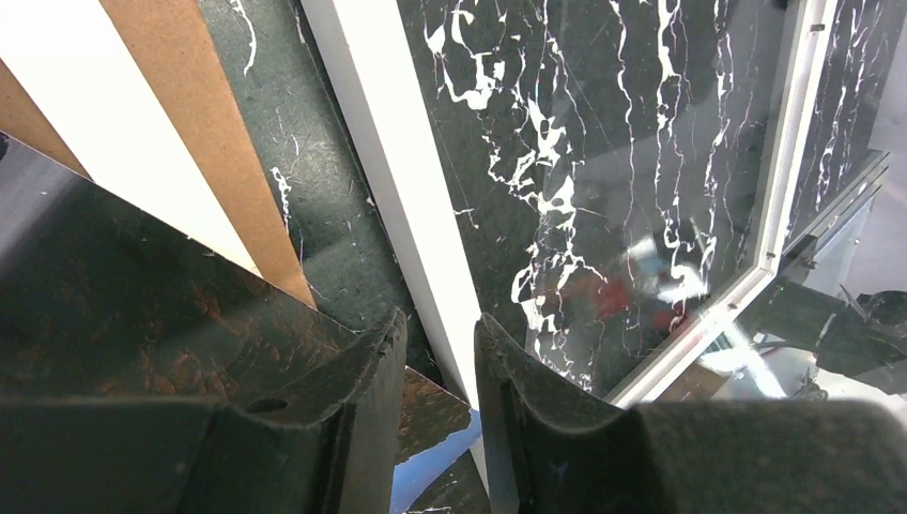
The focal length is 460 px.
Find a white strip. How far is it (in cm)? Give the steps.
Pixel: (64, 53)
Edge pixels: (85, 168), (162, 110)
Size in pixels = √((162 - 85)² + (168 - 110)²) = 96 px
Physical size ≈ 2.6 cm
Distance = focal length · physical size / size in pixels = 460 · 2.6 / 96 = 12.5 cm
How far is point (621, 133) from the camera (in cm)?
26.2
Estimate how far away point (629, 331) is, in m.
0.36
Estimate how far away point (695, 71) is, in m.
0.28
